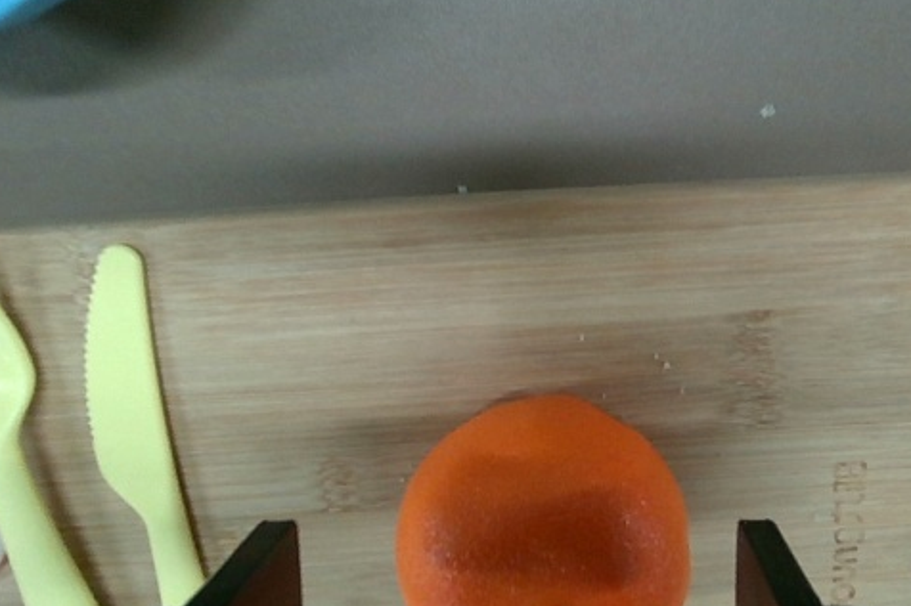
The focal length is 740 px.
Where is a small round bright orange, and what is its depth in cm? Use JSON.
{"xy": [544, 549], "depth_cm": 16.7}
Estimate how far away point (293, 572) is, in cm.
15.0
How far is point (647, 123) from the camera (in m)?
0.209
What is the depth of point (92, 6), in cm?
19.6
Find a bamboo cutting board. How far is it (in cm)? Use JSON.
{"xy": [791, 308], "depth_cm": 20.8}
